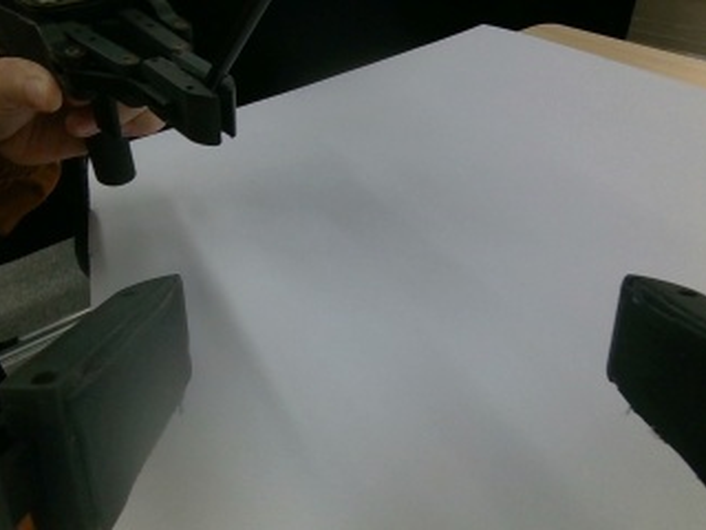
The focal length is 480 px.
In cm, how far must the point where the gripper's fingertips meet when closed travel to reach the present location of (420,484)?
11.9

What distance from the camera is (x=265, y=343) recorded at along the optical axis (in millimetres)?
266

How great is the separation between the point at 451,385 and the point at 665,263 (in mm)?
141

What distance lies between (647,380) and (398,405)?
0.15 metres

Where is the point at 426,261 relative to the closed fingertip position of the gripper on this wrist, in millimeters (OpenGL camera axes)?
(36, 8, -181)

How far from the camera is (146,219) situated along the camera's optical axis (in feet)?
1.27

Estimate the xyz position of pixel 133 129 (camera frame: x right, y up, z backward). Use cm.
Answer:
(-12.3, 7.6, -26.8)

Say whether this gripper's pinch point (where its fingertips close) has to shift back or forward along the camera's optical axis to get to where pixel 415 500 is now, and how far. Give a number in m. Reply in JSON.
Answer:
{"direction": "forward", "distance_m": 0.079}

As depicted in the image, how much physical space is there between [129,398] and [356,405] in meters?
0.17

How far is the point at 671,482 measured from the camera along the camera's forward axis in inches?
7.06

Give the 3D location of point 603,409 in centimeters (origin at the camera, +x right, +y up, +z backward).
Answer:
(10.8, -6.2, -20.5)

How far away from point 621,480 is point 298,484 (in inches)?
5.06

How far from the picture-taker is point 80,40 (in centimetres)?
20.7

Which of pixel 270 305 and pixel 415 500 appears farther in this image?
pixel 270 305

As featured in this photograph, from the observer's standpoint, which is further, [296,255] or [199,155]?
[199,155]

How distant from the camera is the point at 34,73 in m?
0.22

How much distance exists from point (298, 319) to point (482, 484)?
0.430ft

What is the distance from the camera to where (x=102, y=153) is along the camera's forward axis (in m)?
0.28

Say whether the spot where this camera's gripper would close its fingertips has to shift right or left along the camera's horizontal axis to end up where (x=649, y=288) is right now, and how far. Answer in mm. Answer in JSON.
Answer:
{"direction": "right", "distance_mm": 43}

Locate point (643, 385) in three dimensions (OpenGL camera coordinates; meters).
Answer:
(0.053, -0.022, -0.086)

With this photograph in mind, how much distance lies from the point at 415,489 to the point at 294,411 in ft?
0.22

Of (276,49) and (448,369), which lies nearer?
(448,369)

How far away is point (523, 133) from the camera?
1.265 ft

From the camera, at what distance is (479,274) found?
277 mm

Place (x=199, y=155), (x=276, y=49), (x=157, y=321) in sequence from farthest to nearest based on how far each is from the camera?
(x=276, y=49), (x=199, y=155), (x=157, y=321)

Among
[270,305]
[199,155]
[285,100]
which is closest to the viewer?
[270,305]

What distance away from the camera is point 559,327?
0.24 metres
